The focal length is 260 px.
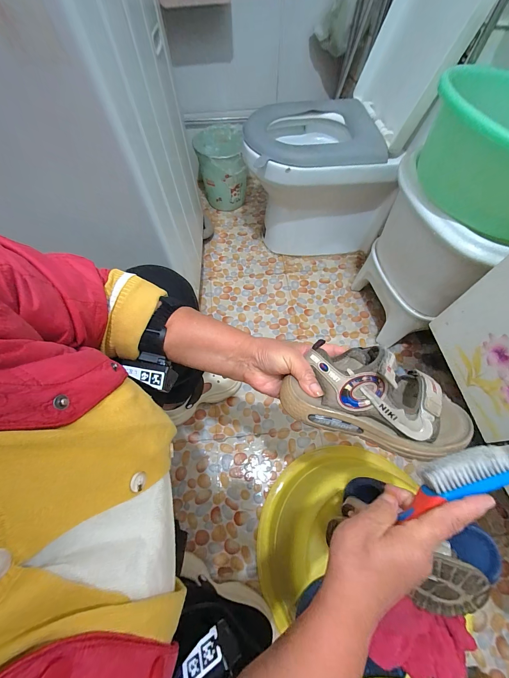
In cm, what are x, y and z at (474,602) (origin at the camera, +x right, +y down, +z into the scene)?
(31.2, 37.5, 37.3)

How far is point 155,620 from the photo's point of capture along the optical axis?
18.2cm

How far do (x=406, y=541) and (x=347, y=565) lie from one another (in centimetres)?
5.4

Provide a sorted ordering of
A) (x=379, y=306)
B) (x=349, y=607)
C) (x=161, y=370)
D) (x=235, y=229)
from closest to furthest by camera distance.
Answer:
(x=349, y=607), (x=161, y=370), (x=379, y=306), (x=235, y=229)

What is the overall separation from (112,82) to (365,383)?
0.51m

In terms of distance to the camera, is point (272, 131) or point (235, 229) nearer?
point (272, 131)

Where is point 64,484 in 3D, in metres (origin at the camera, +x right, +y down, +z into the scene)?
(-0.123, 0.095, 0.171)

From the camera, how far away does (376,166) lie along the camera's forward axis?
771mm

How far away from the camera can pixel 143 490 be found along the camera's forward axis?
0.21 meters

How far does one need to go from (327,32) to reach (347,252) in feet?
2.50

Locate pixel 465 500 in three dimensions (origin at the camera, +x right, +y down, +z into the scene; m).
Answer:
(0.191, 0.146, 0.238)

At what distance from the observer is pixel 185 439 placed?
29.69 inches

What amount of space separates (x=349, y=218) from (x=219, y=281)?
1.724 feet

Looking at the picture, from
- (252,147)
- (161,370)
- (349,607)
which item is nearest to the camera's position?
(349,607)

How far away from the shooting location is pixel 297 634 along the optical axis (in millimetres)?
211

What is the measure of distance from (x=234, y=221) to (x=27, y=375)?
3.730ft

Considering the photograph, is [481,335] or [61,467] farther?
[481,335]

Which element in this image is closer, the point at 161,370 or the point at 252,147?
the point at 161,370

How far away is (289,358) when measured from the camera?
0.32 metres

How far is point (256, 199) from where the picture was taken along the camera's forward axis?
125.3 centimetres

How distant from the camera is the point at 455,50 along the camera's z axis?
595 mm

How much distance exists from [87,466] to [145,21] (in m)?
0.84

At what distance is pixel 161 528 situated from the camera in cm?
21.7
